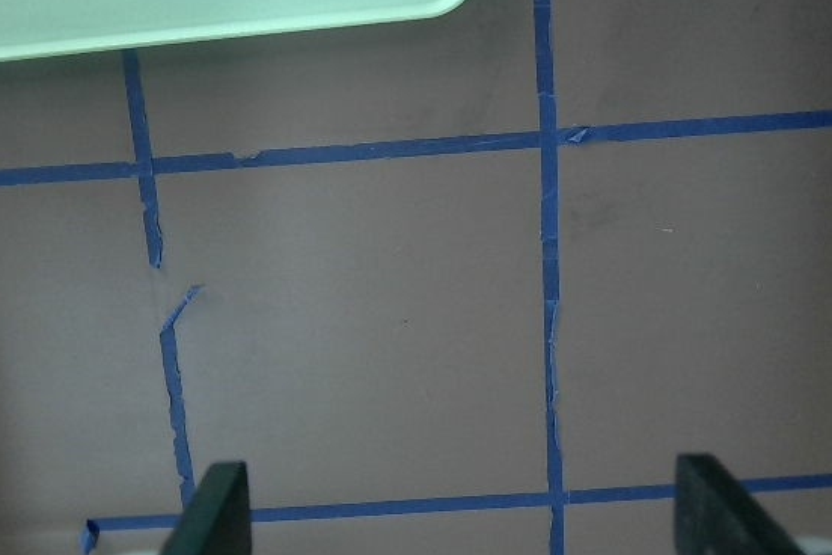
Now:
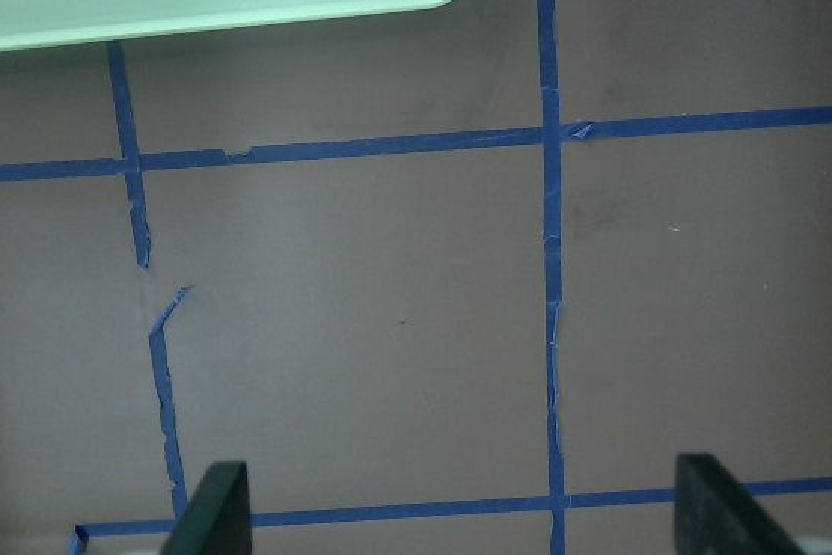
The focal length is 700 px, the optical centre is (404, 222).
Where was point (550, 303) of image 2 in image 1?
[548, 302]
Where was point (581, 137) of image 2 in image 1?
[576, 142]
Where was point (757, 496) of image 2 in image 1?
[754, 494]
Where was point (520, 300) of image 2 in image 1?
[519, 300]
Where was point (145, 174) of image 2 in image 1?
[158, 177]
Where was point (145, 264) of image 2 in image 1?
[157, 264]
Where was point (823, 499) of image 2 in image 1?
[818, 497]
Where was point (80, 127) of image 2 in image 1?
[96, 132]
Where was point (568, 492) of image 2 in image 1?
[567, 488]
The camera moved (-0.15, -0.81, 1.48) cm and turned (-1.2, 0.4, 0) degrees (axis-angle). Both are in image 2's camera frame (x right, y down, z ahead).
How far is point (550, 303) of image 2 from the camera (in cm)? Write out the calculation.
In image 1: (548, 302)
Lens distortion: small
Corrected for the turn = (548, 302) rotated by (1.2, -0.4, 0) degrees = (543, 287)
Disparity in y = 287 − 303 = -16 px
Pixels from centre = 287 − 222 = 65 px
Depth = (focal length × move down − pixels from centre × move ahead) ÷ disparity = (700 × (-0.81) − 65 × 1.48) ÷ (-16) = (-567 − 96.2) ÷ (-16) = -663.2 ÷ (-16) = 41.5 cm
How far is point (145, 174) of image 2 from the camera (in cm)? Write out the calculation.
In image 1: (158, 177)
Lens distortion: small
Corrected for the turn = (158, 177) rotated by (1.2, -0.4, 0) degrees = (152, 162)
Disparity in y = 162 − 174 = -12 px
Pixels from centre = 162 − 222 = -60 px
Depth = (focal length × move down − pixels from centre × move ahead) ÷ disparity = (700 × (-0.81) − (-60) × 1.48) ÷ (-12) = (-567 − (-88.8)) ÷ (-12) = -478.2 ÷ (-12) = 39.9 cm
